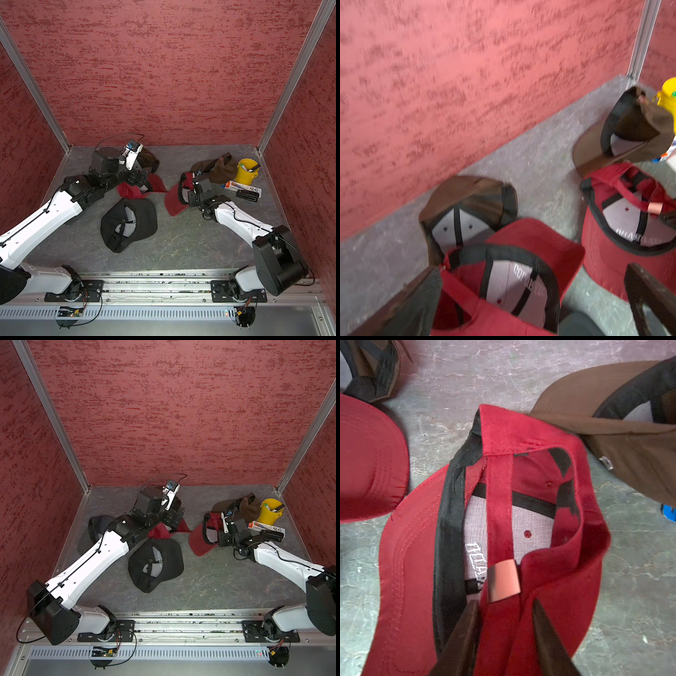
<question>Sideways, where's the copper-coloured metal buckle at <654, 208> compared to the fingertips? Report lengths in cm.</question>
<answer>21.2 cm to the right</answer>
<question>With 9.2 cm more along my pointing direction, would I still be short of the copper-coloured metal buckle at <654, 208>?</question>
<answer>yes</answer>
